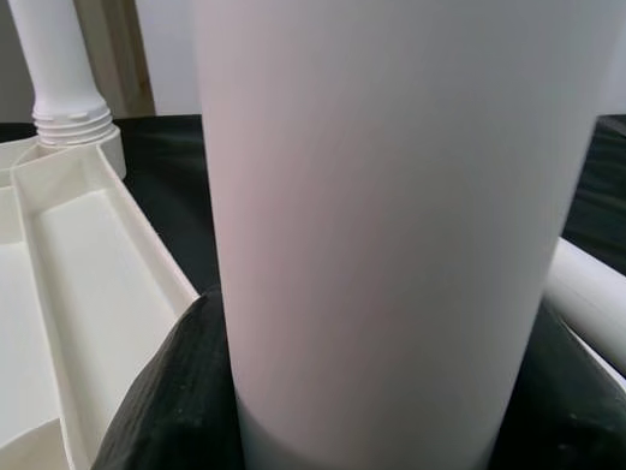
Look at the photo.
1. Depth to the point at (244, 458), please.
About 6.6 centimeters
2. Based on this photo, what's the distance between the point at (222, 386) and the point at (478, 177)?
About 3.9 centimeters
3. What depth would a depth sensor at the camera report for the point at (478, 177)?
About 5.2 centimeters
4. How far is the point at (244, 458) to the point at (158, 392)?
About 1.6 centimeters
